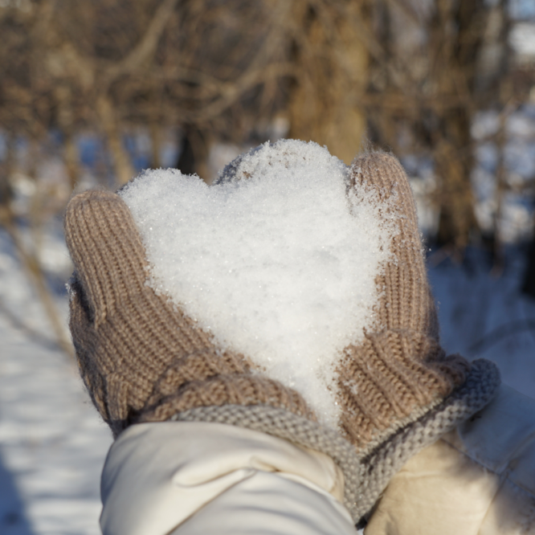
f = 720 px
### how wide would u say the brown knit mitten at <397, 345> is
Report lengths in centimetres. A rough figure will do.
9 centimetres

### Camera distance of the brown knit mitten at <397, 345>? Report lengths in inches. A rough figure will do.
18 inches

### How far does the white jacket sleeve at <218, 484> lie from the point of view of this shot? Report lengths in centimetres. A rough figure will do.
35 centimetres

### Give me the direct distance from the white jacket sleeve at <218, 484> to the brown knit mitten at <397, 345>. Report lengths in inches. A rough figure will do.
6 inches

